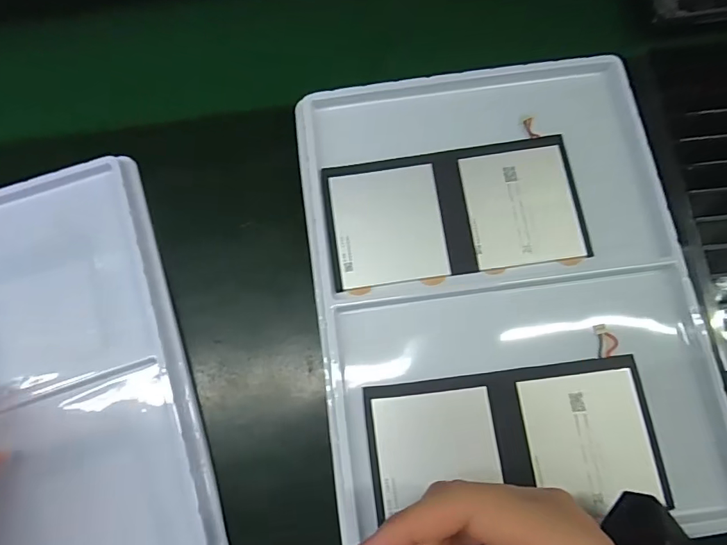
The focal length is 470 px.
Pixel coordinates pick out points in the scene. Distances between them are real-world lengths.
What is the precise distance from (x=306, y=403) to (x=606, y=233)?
0.24 m

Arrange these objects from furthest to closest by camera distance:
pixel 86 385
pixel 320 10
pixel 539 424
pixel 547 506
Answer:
pixel 320 10
pixel 86 385
pixel 539 424
pixel 547 506

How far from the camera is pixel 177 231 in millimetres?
370

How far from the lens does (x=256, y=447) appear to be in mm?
332

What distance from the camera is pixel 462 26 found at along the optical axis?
1.568 feet

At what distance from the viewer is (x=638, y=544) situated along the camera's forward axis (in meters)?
0.24

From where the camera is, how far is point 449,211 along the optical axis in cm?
32.5

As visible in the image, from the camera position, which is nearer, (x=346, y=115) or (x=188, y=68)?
(x=346, y=115)

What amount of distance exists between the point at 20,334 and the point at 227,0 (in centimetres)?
41.0

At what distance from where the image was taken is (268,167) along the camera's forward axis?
0.38m

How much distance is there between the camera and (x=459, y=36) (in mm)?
483

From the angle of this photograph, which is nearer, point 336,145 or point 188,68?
point 336,145

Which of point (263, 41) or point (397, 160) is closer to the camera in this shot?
point (397, 160)

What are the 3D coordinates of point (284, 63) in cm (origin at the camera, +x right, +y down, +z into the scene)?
(-9.3, -24.4, 55.2)

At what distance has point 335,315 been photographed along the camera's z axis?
0.31 meters

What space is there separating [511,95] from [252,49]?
0.34 m

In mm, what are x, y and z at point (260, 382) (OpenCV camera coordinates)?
(-74, 79, 340)

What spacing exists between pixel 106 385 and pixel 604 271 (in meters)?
0.35

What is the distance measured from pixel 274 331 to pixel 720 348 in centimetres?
31.4

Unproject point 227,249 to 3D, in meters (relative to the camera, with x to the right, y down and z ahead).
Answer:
(-0.106, -0.018, 0.368)

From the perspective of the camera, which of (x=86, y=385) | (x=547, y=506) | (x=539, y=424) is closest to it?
(x=547, y=506)

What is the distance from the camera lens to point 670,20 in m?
0.37

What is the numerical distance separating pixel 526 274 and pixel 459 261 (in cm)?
4.5
